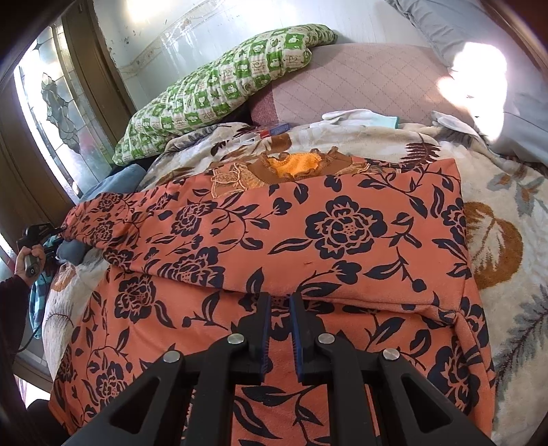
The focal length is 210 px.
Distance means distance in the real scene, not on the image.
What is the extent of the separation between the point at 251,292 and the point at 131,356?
0.467 ft

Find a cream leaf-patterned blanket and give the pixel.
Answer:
[506, 213]

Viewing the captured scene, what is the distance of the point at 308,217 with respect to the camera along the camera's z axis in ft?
0.67

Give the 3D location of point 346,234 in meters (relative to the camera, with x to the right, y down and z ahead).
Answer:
(0.061, -0.006, 0.181)

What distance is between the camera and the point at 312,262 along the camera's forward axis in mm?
170

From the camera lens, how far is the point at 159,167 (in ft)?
1.57

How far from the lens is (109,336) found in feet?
0.54

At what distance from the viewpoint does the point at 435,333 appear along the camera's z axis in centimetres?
10.7

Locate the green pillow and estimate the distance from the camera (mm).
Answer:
(223, 89), 362 mm

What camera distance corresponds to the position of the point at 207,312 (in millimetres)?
164

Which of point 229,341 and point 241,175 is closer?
point 229,341

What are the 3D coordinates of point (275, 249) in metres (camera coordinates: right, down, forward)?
(-0.002, 0.007, 0.189)

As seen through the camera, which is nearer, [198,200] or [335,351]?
[335,351]

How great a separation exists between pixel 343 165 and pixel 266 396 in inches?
10.25

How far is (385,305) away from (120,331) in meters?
0.25

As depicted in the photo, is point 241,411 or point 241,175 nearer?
point 241,411

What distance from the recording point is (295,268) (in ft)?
0.55

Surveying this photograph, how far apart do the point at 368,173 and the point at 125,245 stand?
0.35 m

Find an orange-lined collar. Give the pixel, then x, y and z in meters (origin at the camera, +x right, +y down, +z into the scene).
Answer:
[294, 166], at (0.023, -0.103, 0.278)

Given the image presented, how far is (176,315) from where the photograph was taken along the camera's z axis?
0.17m
